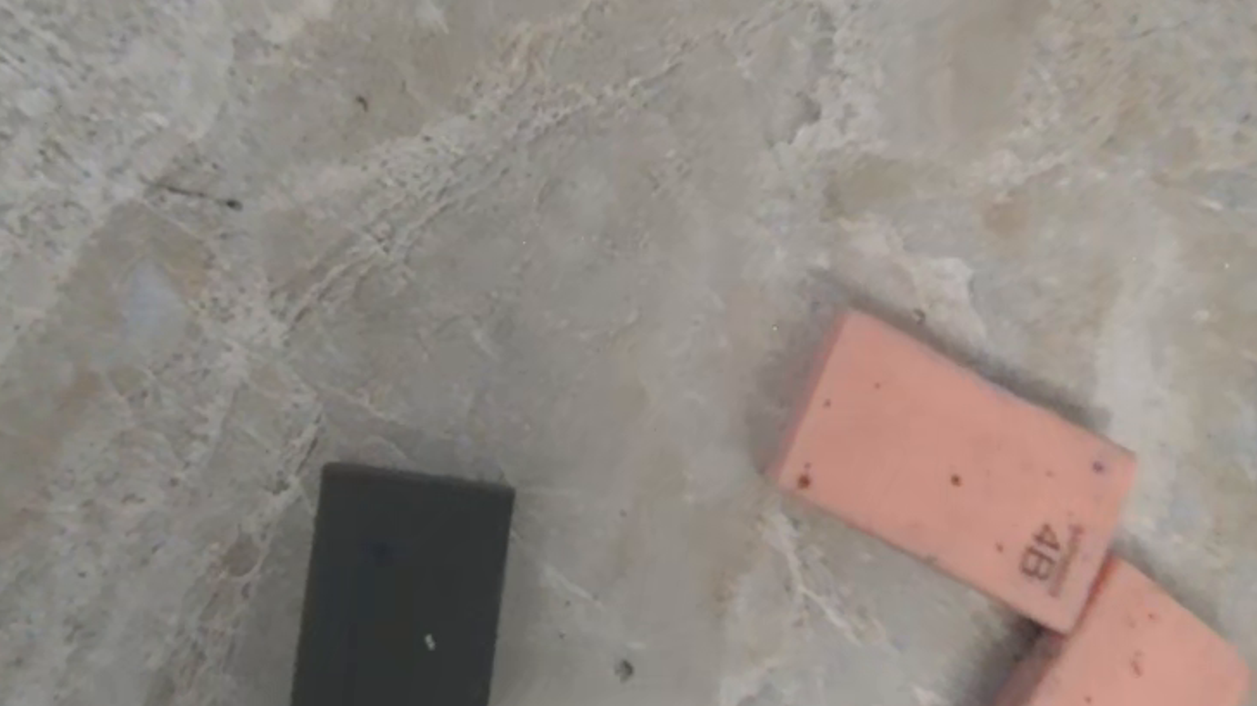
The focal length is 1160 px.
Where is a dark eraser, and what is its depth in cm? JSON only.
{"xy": [410, 539], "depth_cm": 14.5}
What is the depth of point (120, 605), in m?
0.151
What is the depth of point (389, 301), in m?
0.156
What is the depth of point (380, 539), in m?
0.145
